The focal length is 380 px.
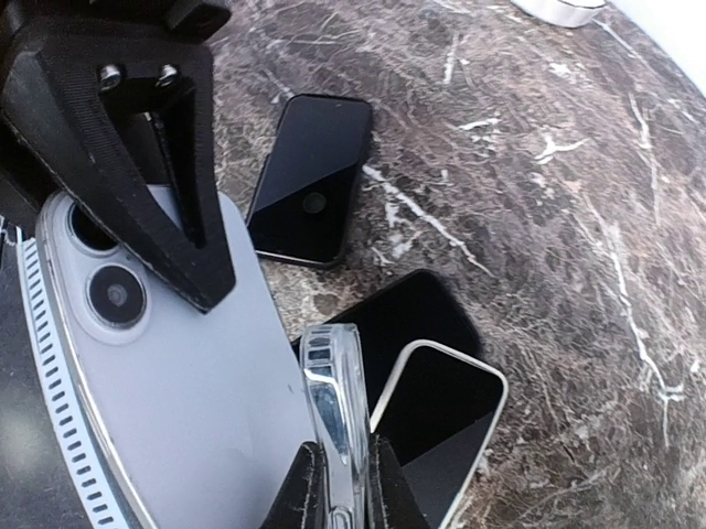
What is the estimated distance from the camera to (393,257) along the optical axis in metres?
0.266

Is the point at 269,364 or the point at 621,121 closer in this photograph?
the point at 269,364

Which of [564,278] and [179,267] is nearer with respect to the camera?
[179,267]

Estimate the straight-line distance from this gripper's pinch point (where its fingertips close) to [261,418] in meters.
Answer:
0.025

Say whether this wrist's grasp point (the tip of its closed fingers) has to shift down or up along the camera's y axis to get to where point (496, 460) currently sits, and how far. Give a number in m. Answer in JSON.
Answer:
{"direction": "down", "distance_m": 0.079}

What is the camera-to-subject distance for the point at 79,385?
63mm

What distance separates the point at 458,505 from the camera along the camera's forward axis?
0.210 meters

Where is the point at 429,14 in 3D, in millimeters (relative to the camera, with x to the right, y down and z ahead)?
(97, -279, 350)

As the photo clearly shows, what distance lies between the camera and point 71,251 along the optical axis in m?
0.068

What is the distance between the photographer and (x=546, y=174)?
0.281 metres

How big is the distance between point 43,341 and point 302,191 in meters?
0.263

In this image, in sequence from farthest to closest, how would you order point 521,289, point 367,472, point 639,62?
point 639,62, point 521,289, point 367,472

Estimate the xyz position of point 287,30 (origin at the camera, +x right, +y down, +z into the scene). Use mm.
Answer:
(-60, -253, 350)

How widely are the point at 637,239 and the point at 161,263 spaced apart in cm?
34.7

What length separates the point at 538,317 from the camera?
0.246 m

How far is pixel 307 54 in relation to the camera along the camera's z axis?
0.335 m

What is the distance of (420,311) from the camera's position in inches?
9.53

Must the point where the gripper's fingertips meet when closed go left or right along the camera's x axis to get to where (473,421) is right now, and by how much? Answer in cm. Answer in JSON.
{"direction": "right", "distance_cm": 8.1}

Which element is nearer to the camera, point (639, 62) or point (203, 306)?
point (203, 306)

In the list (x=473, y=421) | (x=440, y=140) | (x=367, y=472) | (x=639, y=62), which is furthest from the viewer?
(x=639, y=62)

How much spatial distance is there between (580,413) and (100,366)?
0.285 meters

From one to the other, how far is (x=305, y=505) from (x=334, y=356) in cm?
3.8

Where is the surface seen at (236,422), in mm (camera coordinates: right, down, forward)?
(-27, 41, 89)

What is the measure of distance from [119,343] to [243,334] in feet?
0.126

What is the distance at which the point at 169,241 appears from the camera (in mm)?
82

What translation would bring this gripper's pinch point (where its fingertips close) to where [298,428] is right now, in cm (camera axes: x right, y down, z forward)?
(-1.4, -0.3, 1.3)

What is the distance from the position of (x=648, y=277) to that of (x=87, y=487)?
492 mm
